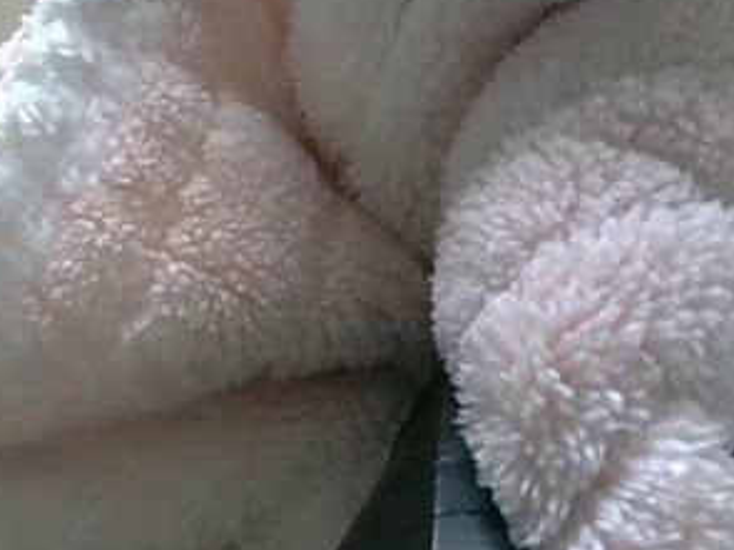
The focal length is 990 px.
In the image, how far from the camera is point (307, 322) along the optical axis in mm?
83

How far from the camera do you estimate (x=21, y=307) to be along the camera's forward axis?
0.077 meters

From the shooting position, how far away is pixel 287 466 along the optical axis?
84mm

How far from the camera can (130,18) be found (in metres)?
0.087

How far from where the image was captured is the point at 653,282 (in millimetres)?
59

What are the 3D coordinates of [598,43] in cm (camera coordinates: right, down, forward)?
(1.7, -1.7, 7.0)

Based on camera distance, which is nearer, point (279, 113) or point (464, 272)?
point (464, 272)

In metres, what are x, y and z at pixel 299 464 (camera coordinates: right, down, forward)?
(-0.005, 0.016, 0.084)

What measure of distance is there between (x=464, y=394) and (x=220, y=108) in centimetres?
3.7

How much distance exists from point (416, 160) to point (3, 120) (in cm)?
3.3

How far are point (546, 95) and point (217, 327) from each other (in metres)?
0.031

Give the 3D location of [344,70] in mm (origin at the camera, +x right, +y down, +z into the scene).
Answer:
(-2, -17, 81)

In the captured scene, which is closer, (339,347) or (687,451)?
(687,451)

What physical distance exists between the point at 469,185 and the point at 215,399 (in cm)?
3.0

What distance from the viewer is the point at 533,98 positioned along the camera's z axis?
71 mm

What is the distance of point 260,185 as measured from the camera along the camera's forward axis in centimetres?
8.4

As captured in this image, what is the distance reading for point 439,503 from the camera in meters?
0.062

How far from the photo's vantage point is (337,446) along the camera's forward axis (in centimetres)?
8.5

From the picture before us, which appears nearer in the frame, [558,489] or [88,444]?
[558,489]

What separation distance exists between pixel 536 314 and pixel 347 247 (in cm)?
2.7
